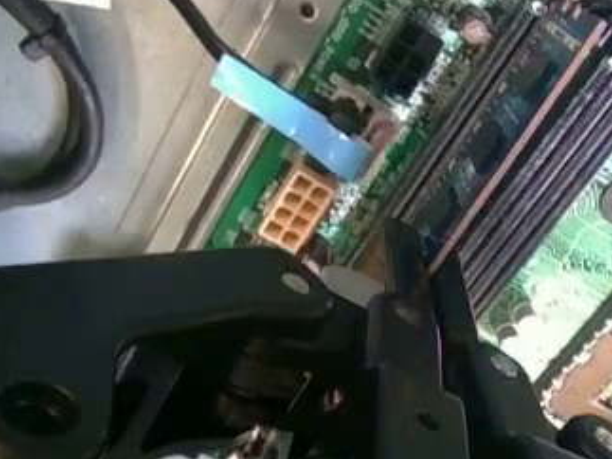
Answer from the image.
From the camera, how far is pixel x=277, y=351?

0.106 metres

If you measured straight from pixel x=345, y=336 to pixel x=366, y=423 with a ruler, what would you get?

0.025 metres

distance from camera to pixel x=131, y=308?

0.090 metres

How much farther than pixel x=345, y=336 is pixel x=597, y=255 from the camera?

0.066 metres

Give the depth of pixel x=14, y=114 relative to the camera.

0.192 metres

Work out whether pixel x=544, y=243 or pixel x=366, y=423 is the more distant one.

pixel x=544, y=243

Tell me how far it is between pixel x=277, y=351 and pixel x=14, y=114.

0.117 metres

